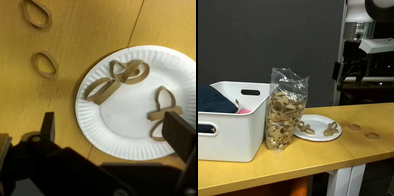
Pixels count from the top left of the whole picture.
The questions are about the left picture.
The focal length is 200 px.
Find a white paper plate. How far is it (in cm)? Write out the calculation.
Position in the image: (126, 116)
Edges: (94, 146), (188, 57)
Apparent span = √((188 − 94)² + (146 − 57)²) = 129 px
Real span ≈ 23.3 cm
Depth = focal length × real span ÷ apparent span = 200 × 23.3 ÷ 129 = 36.1 cm
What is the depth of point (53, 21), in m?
0.317
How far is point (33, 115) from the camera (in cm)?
41.0
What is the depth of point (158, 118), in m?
0.366
